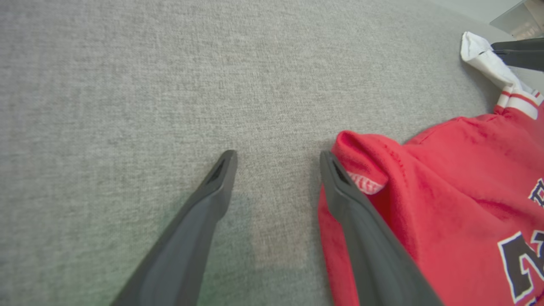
Q: How far away from the viewer does the surface at 337,277 sit in inches?
A: 3.6 inches
Q: How far away from the viewer does the surface at 247,103 sit in inches?
A: 4.3 inches
Q: How far would I have to move to get from the surface at 106,162 to the surface at 247,103 in a straight line in inches?
A: 2.6 inches
